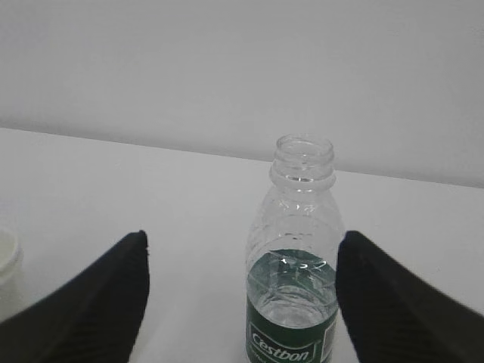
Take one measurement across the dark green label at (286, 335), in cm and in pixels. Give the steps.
Physical size ≈ 5.2 cm
Edge pixels: (245, 330), (332, 341)
Size in the image = √((332 − 245)² + (341 − 330)²) = 88 px
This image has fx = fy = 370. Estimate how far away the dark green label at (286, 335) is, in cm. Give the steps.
Depth = focal length × physical size ÷ size in the image = 370 × 5.2 ÷ 88 = 21.9 cm
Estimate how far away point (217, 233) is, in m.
0.39
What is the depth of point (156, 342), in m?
0.28
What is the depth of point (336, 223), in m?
0.40
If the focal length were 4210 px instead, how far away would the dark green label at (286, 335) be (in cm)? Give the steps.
Depth = focal length × physical size ÷ size in the image = 4210 × 5.2 ÷ 88 = 248.8 cm
